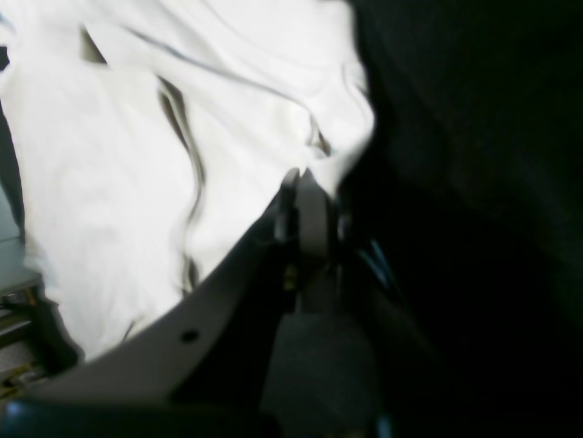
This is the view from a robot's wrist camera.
(1) Give the 3D distance separating the surface at [302, 358] and the surface at [172, 362]. Round it. Say it as you would aloud.
Solution: Fourteen centimetres
(2) From the surface at [399, 81], how far is the surface at [342, 83]? Round it. Say it as you would aloud.
Solution: Two centimetres
(3) What's the camera's distance to the surface at [172, 362]? Round it. Say it as you would aloud.
Solution: Five centimetres
(4) Does the surface at [302, 358] appear deeper in the image than the surface at [542, 78]? Yes or no?
Solution: Yes
(5) How do the surface at [342, 83] and the surface at [530, 209] compare, which is closer to the camera?
Solution: The surface at [530, 209]
(6) Estimate depth: the surface at [399, 81]. Round it. Say it as you would aloud.
Solution: Ten centimetres
(7) camera to the surface at [350, 233] distance pls
Round it. Say it as you would aloud.
Solution: Nine centimetres
